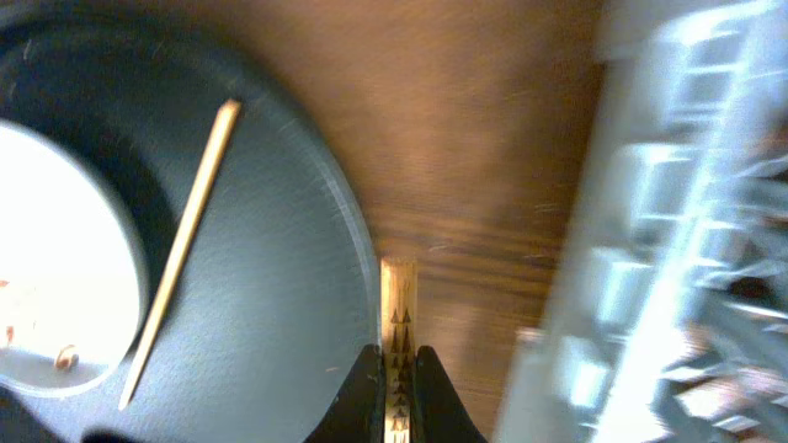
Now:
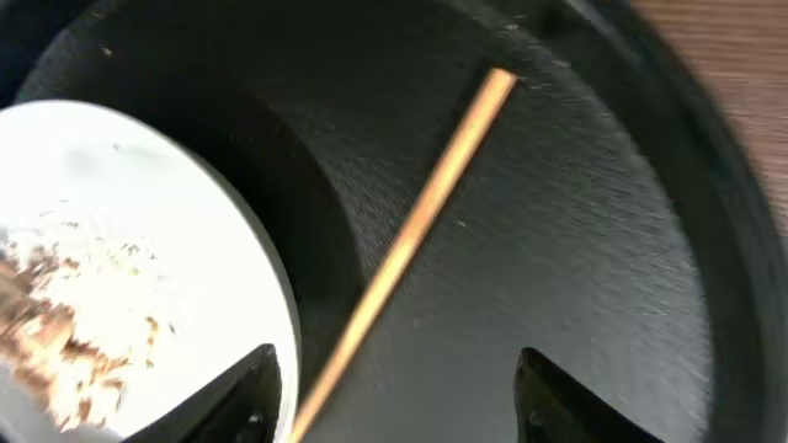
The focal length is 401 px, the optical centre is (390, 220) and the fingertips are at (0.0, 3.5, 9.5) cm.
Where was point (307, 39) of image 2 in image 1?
[129, 85]
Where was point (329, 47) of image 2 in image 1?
[141, 89]
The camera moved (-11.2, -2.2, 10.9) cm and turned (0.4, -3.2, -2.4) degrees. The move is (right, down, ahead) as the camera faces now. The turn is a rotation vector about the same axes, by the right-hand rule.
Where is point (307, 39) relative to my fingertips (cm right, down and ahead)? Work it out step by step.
Same point in image 1: (129, 85)
Lens distortion: small
Corrected for the turn = (129, 85) rotated by (-0.4, 3.2, 2.4) degrees = (166, 83)
Disparity in x = 166 - 307 = -141 px
Pixels from centre = 166 - 390 = -224 px
Depth = (focal length * move right - pixels from centre * move ahead) / disparity = (401 * (-11.2) - (-224) * 10.9) / (-141) = (-4491.2 - (-2441.6)) / (-141) = -2049.6 / (-141) = 14.5 cm
Right of the camera = (x - centre x) * depth / focal length = (307 - 390) * 14.5 / 401 = -3.0 cm
Down from the camera = (y - centre y) * depth / focal length = (39 - 220) * 14.5 / 401 = -6.5 cm
From the fingertips = (right, down, depth) - fingertips = (-3.0, -6.5, 14.5) - (0.0, 3.5, 9.5) = (-3.0, -10.0, 5.0) cm
Would the fingertips close on that exact spot? no
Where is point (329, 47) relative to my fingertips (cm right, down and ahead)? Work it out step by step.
Same point in image 1: (141, 89)
Lens distortion: small
Corrected for the turn = (141, 89) rotated by (-0.4, 3.2, 2.4) degrees = (177, 87)
Disparity in x = 177 - 329 = -152 px
Pixels from centre = 177 - 390 = -213 px
Depth = (focal length * move right - pixels from centre * move ahead) / disparity = (401 * (-11.2) - (-213) * 10.9) / (-152) = (-4491.2 - (-2321.7)) / (-152) = -2169.5 / (-152) = 14.3 cm
Right of the camera = (x - centre x) * depth / focal length = (329 - 390) * 14.3 / 401 = -2.2 cm
Down from the camera = (y - centre y) * depth / focal length = (47 - 220) * 14.3 / 401 = -6.2 cm
From the fingertips = (right, down, depth) - fingertips = (-2.2, -6.2, 14.3) - (0.0, 3.5, 9.5) = (-2.2, -9.7, 4.8) cm
Would the fingertips close on that exact spot? no
